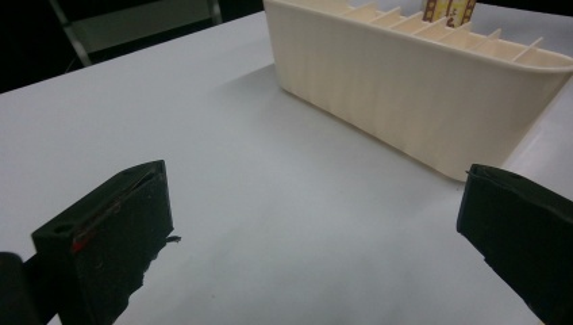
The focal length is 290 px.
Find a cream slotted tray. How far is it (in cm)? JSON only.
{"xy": [446, 90], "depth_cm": 17.1}
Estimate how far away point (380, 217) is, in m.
0.191
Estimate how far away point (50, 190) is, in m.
0.228
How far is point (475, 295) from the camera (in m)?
0.152
